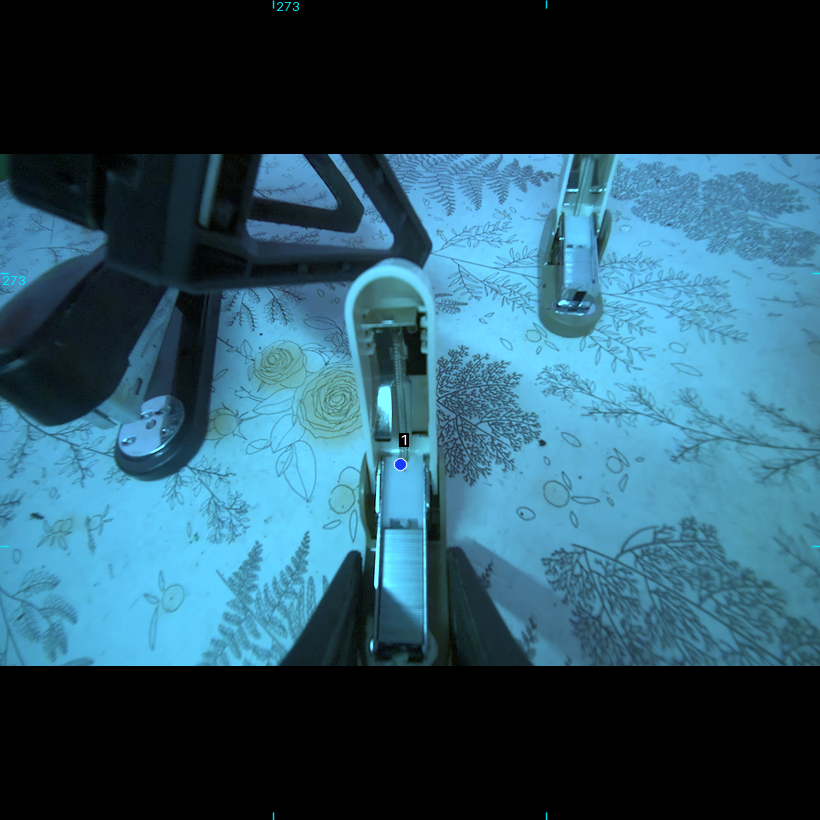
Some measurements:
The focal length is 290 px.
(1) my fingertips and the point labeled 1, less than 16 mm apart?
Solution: No.
